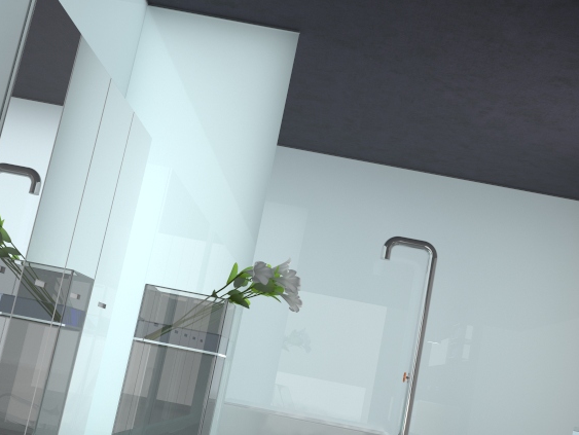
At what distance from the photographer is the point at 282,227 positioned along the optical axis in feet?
36.1

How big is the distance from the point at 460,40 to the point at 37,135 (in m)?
3.70

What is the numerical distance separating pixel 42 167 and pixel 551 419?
25.5 ft

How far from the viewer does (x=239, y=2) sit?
7.08 m

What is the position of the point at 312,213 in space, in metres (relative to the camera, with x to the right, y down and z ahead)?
(0.28, -0.05, 11.03)

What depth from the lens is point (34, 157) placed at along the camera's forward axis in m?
4.42

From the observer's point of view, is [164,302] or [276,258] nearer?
[164,302]

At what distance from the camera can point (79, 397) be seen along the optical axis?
240 inches

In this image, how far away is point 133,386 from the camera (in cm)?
615

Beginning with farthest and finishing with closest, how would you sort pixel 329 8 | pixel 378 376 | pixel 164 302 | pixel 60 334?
pixel 378 376 > pixel 329 8 > pixel 164 302 > pixel 60 334

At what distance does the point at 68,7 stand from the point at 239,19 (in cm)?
202

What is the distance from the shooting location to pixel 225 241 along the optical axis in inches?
280

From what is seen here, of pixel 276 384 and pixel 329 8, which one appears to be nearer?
pixel 329 8

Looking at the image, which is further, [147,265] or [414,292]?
[414,292]

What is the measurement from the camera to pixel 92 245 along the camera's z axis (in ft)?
18.7

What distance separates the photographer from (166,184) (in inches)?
284

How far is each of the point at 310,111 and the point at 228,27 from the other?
2.30 meters

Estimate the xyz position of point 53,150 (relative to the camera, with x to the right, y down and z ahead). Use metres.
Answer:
(-1.19, -0.34, 4.67)

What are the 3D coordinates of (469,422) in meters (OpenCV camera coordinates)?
(2.09, 2.38, 10.53)

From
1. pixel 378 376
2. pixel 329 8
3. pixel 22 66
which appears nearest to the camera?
pixel 22 66

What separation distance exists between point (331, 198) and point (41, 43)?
23.1 ft

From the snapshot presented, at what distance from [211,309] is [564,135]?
167 inches

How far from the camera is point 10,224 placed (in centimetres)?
428
